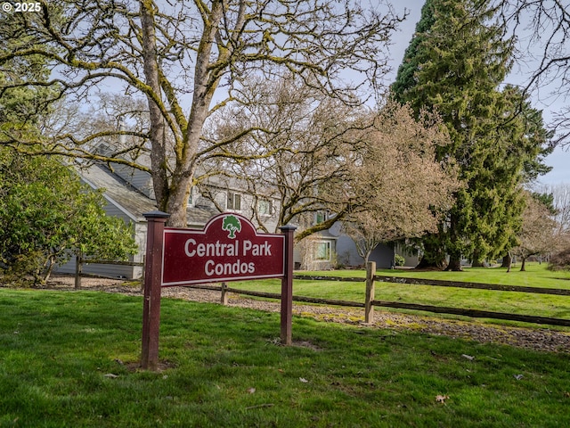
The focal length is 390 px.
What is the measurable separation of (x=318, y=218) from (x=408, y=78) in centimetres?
1289

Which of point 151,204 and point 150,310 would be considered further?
point 151,204

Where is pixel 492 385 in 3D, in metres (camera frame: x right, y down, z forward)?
(2.41, 1.98, 4.52)

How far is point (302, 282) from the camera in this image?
64.7 ft

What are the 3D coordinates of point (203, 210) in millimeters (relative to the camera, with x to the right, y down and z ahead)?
(-5163, -197, 24734)

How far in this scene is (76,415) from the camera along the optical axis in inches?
127

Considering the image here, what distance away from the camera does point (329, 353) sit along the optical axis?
5.63 m

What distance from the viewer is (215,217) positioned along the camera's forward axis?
530 centimetres

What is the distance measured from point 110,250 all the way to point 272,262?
33.3ft

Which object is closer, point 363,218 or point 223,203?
point 363,218

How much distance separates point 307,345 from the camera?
6141mm

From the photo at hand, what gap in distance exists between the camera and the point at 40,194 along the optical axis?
41.9 feet

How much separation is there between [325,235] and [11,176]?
22113 millimetres

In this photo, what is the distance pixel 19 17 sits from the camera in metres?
8.61

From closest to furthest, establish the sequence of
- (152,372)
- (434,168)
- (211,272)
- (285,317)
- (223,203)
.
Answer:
(152,372) → (211,272) → (285,317) → (434,168) → (223,203)

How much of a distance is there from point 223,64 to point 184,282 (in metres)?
6.86

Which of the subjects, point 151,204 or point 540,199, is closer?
point 151,204

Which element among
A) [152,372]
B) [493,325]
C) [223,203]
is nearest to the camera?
[152,372]

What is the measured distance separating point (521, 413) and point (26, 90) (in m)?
25.7

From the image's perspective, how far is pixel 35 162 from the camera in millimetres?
13883

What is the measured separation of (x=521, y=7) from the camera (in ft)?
21.3

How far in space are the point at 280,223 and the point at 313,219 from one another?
10.7 m

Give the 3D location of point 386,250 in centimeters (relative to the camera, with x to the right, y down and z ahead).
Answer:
(894, 316, 3422)
